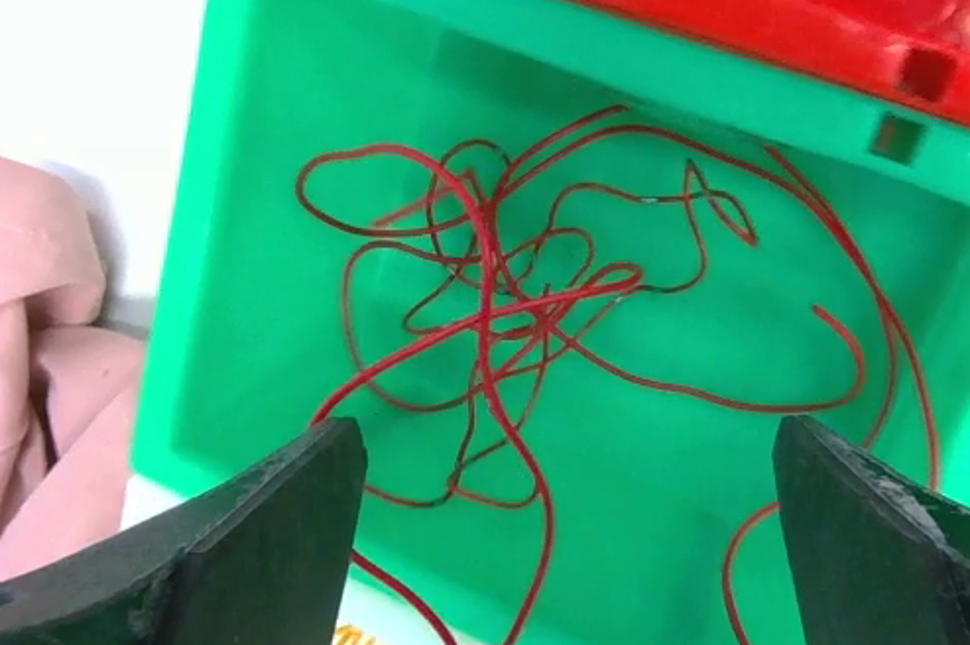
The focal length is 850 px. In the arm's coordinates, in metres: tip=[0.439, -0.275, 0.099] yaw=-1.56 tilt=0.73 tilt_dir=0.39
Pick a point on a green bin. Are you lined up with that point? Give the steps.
Green bin: pixel (262, 144)
Going straight down, the gripper lands at: (664, 333)
Error right in the image ≈ -0.068 m
Error up in the image ≈ 0.049 m
Image right, in the arm's axes = (cos(yaw), sin(yaw)) = (cos(-1.56), sin(-1.56)) = (0.011, -1.000)
Image up, in the arm's axes = (-sin(yaw), cos(yaw)) = (1.000, 0.011)
Move = error right × image right + error up × image up = -0.068 × (0.011, -1.000) + 0.049 × (1.000, 0.011) = (0.048, 0.069) m
Target = tip + move = (0.439, -0.275) + (0.048, 0.069) = (0.487, -0.206) m
Distance to move = √(0.048² + 0.069²) = 0.084 m
Lined up (within 0.02 m)? 0.084 ≥ 0.02, so no
